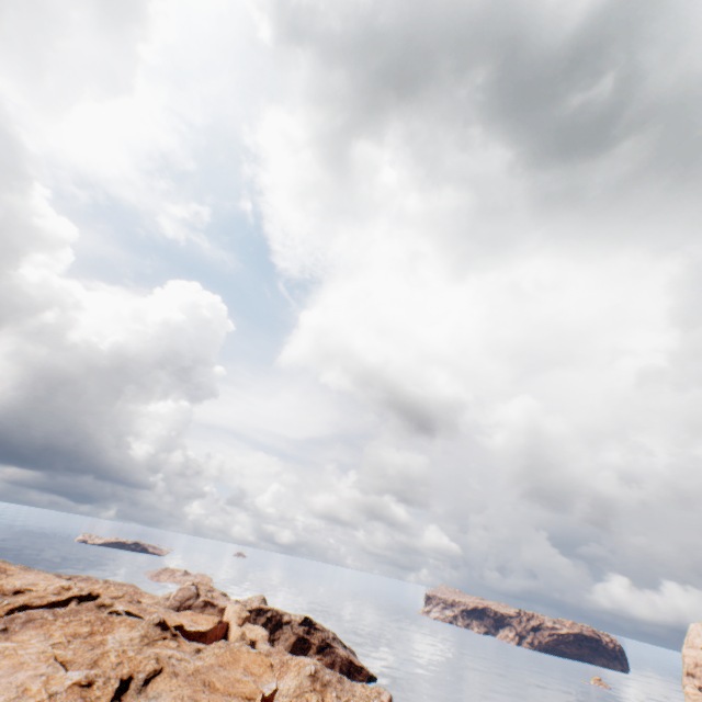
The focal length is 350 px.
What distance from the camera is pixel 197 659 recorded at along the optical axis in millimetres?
46250

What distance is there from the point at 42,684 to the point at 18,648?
8491 millimetres

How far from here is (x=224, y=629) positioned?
74.1 metres

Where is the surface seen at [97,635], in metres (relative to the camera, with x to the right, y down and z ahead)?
(-35.02, 39.25, 48.41)

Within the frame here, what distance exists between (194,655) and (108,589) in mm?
35052

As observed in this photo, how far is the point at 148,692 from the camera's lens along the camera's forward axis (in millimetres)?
35938

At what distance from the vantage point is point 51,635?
44625 millimetres

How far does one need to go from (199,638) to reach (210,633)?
8.32 feet

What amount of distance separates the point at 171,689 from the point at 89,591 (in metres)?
44.7

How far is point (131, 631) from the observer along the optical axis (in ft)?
171

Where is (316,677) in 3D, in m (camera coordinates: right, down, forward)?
(-5.77, 54.47, 58.59)

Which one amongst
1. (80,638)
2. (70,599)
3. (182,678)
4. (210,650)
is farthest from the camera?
(70,599)

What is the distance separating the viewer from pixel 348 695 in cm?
5719

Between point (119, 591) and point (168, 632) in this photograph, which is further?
point (119, 591)

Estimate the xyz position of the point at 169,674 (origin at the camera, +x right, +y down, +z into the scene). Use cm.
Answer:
(-1993, 3546, 3853)

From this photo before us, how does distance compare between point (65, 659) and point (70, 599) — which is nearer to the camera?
point (65, 659)

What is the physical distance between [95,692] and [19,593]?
44221 millimetres

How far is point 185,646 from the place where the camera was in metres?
53.3

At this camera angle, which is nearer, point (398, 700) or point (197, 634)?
point (197, 634)

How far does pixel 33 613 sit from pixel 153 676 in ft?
78.0

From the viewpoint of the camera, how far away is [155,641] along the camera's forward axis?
5122cm

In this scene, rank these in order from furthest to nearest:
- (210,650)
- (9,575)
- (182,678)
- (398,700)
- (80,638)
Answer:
(398,700) > (9,575) > (210,650) > (80,638) > (182,678)

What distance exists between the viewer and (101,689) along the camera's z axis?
33500mm
